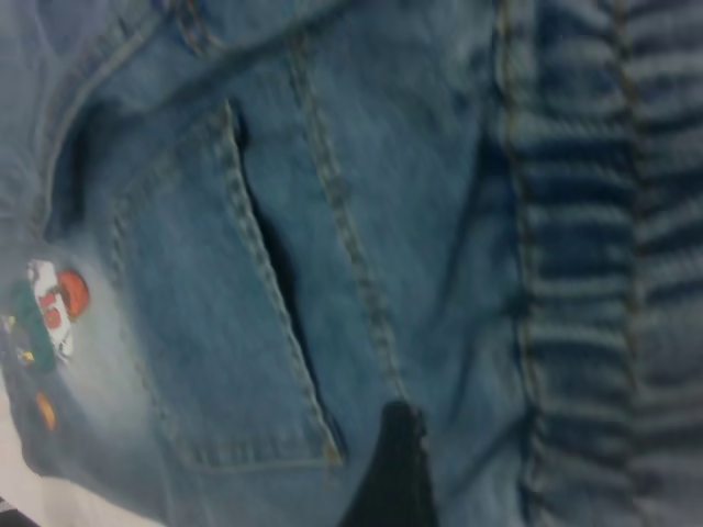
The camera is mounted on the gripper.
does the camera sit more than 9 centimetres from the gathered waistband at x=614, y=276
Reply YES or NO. YES.
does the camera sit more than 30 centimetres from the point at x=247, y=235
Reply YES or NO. NO.
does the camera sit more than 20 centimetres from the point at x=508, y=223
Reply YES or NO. NO.
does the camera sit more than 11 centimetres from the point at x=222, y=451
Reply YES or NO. YES.
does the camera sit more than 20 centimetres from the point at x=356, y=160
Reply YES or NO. NO.
